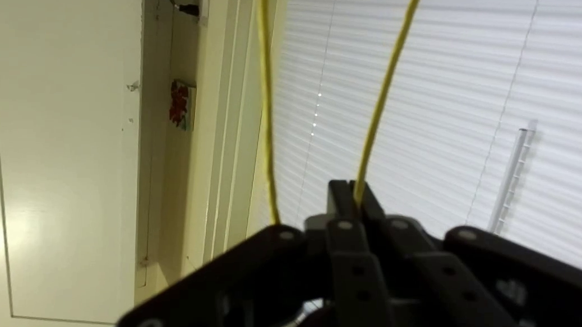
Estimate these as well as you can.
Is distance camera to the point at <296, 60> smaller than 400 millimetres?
No.
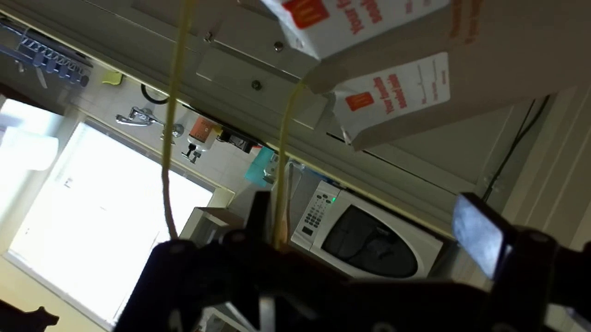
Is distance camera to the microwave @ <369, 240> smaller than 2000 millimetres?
Yes.
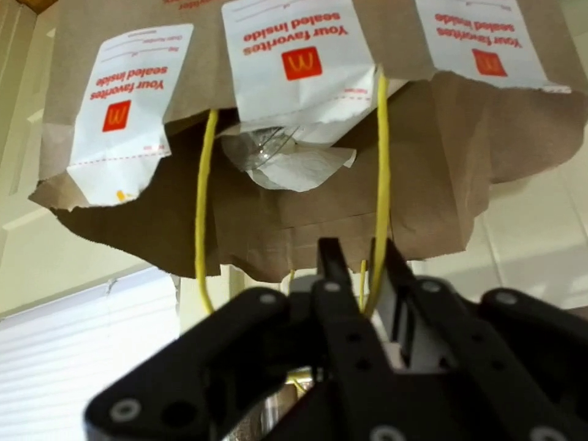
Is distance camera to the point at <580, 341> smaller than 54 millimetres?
No.
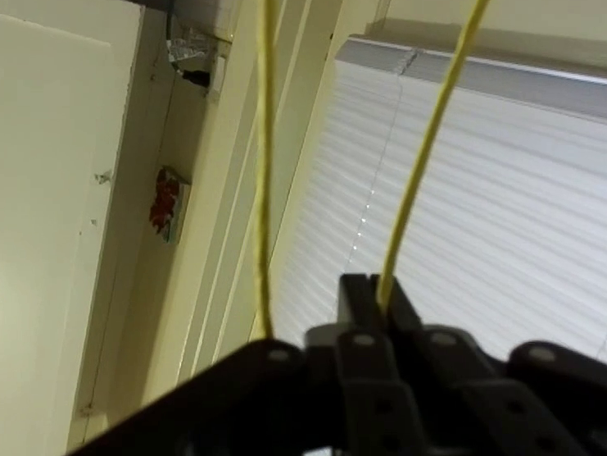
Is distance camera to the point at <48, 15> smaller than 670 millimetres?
No.
